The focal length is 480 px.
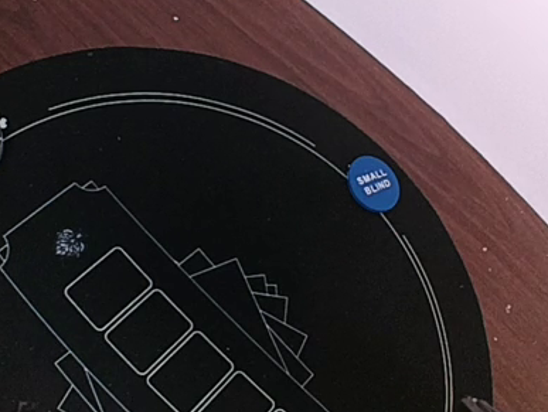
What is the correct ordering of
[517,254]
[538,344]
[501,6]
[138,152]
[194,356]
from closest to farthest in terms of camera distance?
[194,356] < [138,152] < [501,6] < [538,344] < [517,254]

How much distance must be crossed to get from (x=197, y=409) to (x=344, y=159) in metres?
0.22

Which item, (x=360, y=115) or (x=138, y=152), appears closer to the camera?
(x=138, y=152)

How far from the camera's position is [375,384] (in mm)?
313

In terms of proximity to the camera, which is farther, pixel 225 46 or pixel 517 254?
pixel 517 254

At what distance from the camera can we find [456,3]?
386 millimetres

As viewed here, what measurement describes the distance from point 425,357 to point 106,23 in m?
0.36

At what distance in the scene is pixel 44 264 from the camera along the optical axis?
26.2 centimetres

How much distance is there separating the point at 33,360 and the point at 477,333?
32.9 cm

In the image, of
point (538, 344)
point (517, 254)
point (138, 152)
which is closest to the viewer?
point (138, 152)

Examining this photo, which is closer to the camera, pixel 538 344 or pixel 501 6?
pixel 501 6

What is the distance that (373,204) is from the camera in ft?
1.22

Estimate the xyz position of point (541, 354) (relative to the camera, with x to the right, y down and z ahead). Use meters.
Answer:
(0.250, 0.140, 0.388)

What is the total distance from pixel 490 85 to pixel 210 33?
0.872ft

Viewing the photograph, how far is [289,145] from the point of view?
1.205ft

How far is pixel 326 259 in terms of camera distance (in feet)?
1.11

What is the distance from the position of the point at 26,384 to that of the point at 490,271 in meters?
0.38

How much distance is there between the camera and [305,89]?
401mm

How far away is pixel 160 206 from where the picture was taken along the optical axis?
12.09 inches

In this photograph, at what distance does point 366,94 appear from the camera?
428 mm

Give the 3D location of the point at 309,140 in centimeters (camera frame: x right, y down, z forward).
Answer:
(2.8, -5.1, 37.6)

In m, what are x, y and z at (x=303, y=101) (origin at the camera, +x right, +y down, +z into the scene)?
(0.025, -0.087, 0.392)

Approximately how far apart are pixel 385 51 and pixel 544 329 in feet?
1.03
